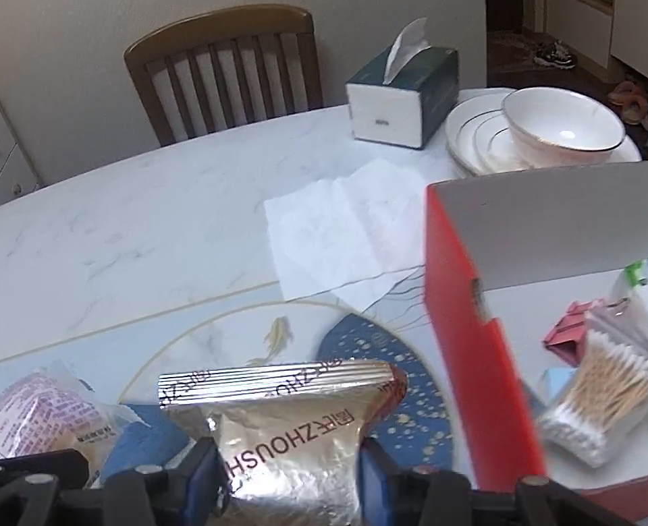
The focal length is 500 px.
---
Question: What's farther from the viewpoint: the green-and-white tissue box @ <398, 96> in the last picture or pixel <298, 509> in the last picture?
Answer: green-and-white tissue box @ <398, 96> in the last picture

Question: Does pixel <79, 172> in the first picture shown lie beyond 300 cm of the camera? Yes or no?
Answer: no

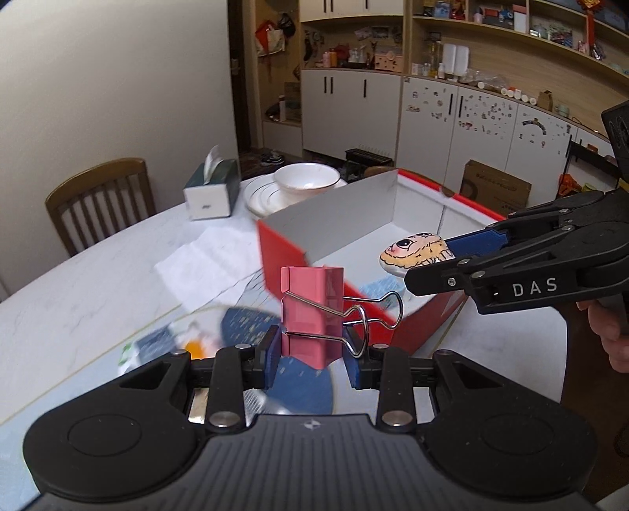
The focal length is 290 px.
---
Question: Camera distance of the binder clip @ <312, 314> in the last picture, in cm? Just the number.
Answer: 13.9

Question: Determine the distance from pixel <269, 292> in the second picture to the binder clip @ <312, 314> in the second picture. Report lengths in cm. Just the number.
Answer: 26.7

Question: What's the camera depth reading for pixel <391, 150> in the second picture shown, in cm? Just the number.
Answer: 205.0

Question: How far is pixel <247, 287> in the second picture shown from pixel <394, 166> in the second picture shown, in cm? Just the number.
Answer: 198.5

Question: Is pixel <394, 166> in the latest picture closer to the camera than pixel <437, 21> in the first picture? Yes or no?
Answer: no

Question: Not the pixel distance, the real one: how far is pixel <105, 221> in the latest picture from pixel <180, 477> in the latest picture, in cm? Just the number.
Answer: 127.6

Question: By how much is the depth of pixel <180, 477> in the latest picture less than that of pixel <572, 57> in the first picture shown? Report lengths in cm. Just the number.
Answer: 239.0

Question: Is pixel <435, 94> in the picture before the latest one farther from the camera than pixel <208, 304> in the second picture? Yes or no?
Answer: yes

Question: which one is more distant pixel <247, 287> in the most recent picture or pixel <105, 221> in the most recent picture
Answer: pixel <105, 221> in the most recent picture

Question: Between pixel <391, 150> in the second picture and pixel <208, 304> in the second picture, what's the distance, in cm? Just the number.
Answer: 203.4

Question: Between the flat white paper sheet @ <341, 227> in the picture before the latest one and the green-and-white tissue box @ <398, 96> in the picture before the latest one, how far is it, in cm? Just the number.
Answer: 16.7

